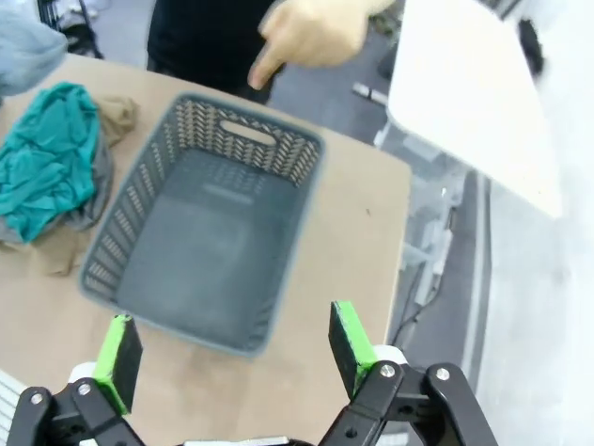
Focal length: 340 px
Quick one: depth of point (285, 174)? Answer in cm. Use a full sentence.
The photo places point (285, 174) at a depth of 54.5 cm.
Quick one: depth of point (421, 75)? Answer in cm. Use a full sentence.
The photo places point (421, 75) at a depth of 80.6 cm.
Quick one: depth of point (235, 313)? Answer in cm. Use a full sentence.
The photo places point (235, 313) at a depth of 45.9 cm.
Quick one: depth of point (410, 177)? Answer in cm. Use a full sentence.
The photo places point (410, 177) at a depth of 63.3 cm.
